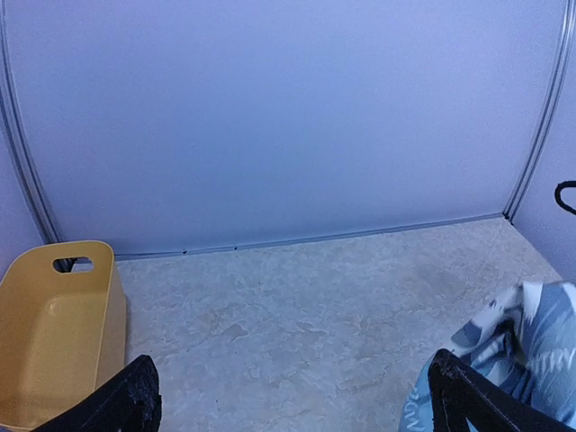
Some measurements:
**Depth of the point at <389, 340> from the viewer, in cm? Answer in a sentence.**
The point at <389, 340> lies at roughly 46.7 cm from the camera.

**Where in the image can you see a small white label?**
I can't answer that: there isn't a small white label in the photo.

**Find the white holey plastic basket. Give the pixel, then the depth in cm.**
The camera can't see the white holey plastic basket from here.

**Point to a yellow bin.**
<54, 343>

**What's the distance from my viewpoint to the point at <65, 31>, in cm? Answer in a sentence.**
The distance between the lens and the point at <65, 31> is 34.8 cm.

